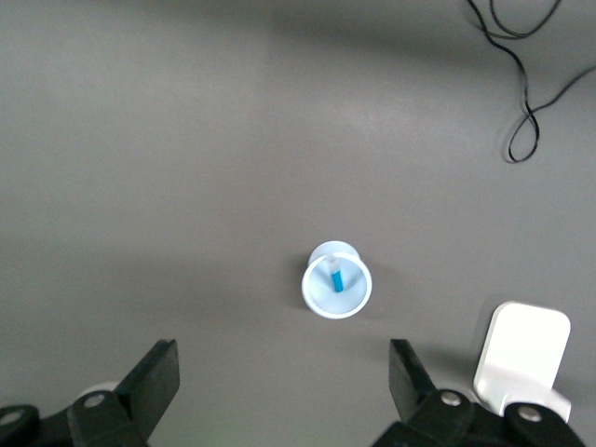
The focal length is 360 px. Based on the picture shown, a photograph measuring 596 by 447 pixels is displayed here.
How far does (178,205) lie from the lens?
56.4 cm

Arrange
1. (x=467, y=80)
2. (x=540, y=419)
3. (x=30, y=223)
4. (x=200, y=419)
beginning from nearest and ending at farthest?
1. (x=540, y=419)
2. (x=467, y=80)
3. (x=30, y=223)
4. (x=200, y=419)

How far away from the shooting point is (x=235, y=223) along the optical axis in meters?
0.567

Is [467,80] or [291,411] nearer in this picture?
[467,80]

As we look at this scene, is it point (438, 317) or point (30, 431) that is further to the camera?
point (438, 317)

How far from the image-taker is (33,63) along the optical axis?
21.05 inches

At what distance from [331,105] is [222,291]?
0.337 metres

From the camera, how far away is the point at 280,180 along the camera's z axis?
1.823ft

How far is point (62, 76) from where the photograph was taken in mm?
537

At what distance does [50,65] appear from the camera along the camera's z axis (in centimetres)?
53.5

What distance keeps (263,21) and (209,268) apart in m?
0.381

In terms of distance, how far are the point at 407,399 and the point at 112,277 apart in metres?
0.576

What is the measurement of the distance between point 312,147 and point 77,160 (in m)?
0.365

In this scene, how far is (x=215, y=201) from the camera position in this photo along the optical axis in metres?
0.562

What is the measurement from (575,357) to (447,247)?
0.957 ft

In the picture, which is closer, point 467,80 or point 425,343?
point 467,80

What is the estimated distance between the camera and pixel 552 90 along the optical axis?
0.530m

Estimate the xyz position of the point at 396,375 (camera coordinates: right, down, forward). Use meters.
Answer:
(0.037, 0.058, 0.138)

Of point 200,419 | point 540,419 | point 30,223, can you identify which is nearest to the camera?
point 540,419

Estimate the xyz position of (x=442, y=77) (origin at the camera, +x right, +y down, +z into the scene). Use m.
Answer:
(0.211, -0.218, 0.530)

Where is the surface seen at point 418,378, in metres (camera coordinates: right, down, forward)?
(0.038, 0.050, 0.116)

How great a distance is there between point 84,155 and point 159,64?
7.17 inches

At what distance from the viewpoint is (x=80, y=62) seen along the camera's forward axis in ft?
1.750
